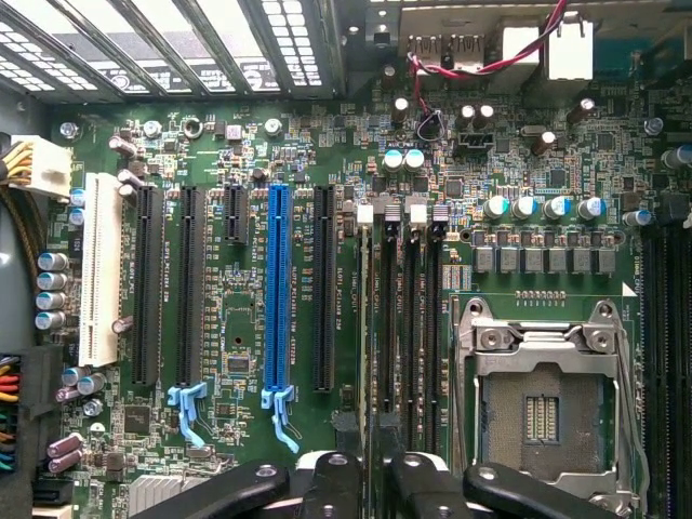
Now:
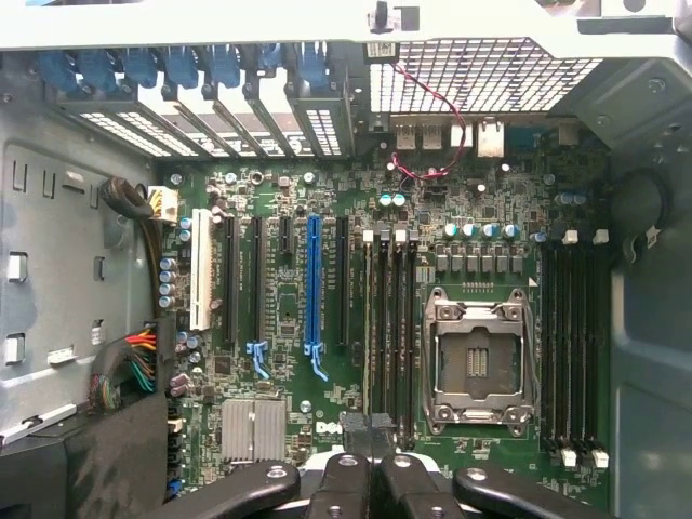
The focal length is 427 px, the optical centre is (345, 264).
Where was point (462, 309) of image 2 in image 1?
[516, 334]
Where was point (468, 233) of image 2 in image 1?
[527, 210]
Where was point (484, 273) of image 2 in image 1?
[551, 275]
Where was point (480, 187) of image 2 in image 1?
[546, 136]
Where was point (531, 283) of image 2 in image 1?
[626, 292]
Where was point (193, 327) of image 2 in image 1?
[83, 361]
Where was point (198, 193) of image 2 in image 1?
[103, 151]
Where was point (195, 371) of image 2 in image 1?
[94, 429]
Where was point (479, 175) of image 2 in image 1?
[541, 121]
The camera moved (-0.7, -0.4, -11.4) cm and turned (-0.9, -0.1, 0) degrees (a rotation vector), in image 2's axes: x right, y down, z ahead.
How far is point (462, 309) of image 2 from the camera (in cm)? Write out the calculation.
Match in image 1: (516, 334)
Lens distortion: small
With the camera's turn undone = (516, 334) rotated by (0.9, 0.1, 0) degrees = (516, 327)
Disparity in x = 516 - 462 = 54 px
Pixels from centre = 516 - 345 = 171 px
Depth = (focal length * move right - pixels from centre * move ahead) / disparity = (427 * (-0.7) - 171 * (-11.4)) / 54 = (-298.9 - (-1949.4)) / 54 = 1650.5 / 54 = 30.6 cm
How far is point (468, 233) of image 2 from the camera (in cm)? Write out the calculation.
Match in image 1: (527, 210)
Lens distortion: small
With the camera's turn undone = (527, 210) rotated by (0.9, 0.1, 0) degrees = (528, 203)
Disparity in x = 528 - 468 = 60 px
Pixels from centre = 528 - 345 = 183 px
Depth = (focal length * move right - pixels from centre * move ahead) / disparity = (427 * (-0.7) - 183 * (-11.4)) / 60 = (-298.9 - (-2086.2)) / 60 = 1787.3 / 60 = 29.8 cm
